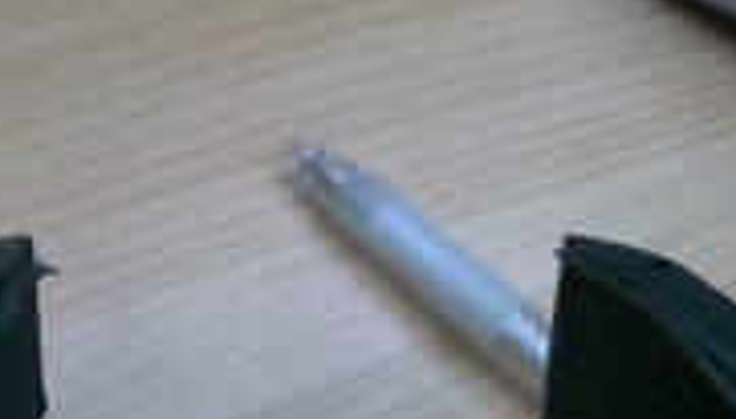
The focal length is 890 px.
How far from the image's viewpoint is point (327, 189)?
167mm

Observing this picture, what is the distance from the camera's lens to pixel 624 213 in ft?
0.613

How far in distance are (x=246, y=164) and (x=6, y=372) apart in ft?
0.322

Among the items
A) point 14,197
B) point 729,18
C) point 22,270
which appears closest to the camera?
point 22,270

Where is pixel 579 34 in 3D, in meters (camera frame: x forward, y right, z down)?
(0.221, 0.048, -0.041)

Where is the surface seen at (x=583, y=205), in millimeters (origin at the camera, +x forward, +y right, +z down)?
(186, 42, -1)

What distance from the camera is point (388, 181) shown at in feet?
0.589

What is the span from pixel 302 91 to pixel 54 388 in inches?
3.33

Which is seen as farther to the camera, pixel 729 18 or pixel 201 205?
pixel 729 18

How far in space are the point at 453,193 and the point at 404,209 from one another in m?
0.020

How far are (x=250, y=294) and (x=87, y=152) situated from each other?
4.5 cm

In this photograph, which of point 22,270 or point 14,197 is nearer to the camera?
point 22,270

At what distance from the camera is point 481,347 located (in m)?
0.155

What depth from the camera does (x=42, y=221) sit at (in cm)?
15.6

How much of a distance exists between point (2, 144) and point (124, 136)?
0.95 inches

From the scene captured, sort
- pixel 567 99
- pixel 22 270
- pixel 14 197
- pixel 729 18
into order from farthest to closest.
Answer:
pixel 729 18 > pixel 567 99 > pixel 14 197 > pixel 22 270

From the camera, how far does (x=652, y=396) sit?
86 mm

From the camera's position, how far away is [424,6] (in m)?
0.217

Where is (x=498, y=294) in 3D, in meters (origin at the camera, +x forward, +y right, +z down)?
(0.156, 0.021, 0.015)

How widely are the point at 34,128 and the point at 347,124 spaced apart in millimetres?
64

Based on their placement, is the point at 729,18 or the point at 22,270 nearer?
the point at 22,270

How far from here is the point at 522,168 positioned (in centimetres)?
18.9

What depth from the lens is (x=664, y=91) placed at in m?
0.213
